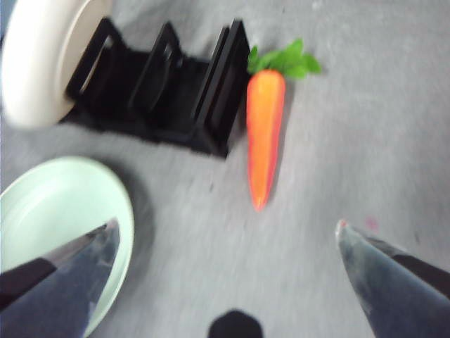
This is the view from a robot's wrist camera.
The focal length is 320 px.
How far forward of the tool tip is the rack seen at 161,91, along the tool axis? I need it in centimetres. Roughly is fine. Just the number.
26
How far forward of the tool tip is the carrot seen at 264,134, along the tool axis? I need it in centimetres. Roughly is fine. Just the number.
19
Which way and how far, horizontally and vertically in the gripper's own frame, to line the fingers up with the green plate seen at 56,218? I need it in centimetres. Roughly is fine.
20 to the left / 12 down
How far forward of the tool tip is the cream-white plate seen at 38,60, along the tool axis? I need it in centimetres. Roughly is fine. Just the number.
17
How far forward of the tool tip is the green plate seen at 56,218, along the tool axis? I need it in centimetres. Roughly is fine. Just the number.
21
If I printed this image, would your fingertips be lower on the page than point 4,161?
yes
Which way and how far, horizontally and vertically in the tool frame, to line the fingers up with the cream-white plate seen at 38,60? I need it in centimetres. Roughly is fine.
17 to the left / 6 up
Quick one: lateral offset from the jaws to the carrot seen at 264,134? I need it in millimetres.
35 to the right
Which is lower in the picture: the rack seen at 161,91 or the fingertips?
the fingertips
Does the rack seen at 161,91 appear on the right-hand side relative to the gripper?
no
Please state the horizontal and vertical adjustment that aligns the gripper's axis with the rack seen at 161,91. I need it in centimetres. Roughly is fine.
8 to the left / 2 up
